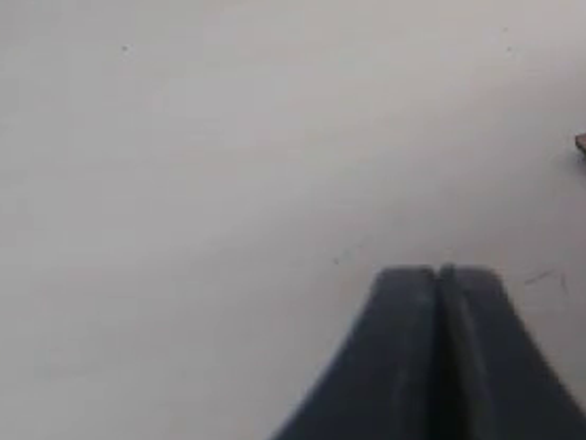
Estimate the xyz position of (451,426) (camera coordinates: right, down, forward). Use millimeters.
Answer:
(14, 18, 96)

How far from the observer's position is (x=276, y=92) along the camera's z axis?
18.42 inches

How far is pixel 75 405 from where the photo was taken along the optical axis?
0.36 metres

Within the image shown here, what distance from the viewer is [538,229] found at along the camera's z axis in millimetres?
368

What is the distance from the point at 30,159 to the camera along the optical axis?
1.546ft

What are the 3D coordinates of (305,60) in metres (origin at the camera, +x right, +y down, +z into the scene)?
(0.005, -0.074, 0.483)

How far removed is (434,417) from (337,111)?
0.35 m

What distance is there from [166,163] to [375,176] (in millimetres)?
92

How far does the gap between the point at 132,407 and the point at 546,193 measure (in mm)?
160

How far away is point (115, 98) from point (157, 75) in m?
0.02

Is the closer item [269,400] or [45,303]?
[269,400]

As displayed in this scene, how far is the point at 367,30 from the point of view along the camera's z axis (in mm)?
489

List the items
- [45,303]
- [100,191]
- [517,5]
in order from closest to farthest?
[45,303], [100,191], [517,5]

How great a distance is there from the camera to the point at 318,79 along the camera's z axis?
46.9cm

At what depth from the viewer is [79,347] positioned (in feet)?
1.25

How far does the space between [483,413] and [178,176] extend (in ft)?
1.18

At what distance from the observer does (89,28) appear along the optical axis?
0.55m

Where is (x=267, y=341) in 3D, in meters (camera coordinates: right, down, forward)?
(-0.008, 0.040, 0.362)

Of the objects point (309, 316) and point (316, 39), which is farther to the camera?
point (316, 39)

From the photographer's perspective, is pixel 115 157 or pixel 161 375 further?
pixel 115 157

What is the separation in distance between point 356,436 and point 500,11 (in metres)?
0.42

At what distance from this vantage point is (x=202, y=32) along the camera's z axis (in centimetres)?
52.1

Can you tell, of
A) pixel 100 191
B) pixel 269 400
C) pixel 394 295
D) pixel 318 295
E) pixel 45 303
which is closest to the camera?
pixel 394 295
